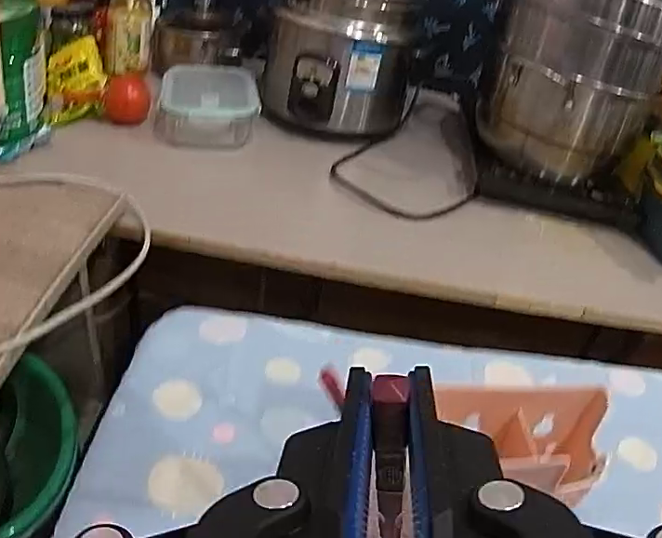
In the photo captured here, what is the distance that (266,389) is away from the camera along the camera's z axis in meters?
0.534

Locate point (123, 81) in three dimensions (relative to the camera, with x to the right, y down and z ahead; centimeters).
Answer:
(-32.7, -28.3, 81.1)

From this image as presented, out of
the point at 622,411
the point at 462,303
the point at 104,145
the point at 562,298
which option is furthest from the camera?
the point at 104,145

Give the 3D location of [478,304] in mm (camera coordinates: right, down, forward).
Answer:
(187, 47, 713)

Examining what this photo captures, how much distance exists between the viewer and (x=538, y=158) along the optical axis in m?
0.788

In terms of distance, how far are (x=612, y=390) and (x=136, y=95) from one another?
77.3 centimetres

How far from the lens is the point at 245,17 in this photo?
3.586 ft

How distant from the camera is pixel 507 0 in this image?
0.733 metres

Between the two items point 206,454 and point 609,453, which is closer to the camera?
point 206,454

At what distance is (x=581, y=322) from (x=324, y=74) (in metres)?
0.533

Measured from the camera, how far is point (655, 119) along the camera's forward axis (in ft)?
2.821

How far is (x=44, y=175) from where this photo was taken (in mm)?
629

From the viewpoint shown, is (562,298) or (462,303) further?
(462,303)

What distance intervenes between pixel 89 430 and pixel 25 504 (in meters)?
0.150

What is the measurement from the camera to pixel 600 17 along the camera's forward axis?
2.083ft

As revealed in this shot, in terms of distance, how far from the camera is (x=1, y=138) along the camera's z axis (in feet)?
2.225

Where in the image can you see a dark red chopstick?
(389, 521)

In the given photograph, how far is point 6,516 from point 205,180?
520mm
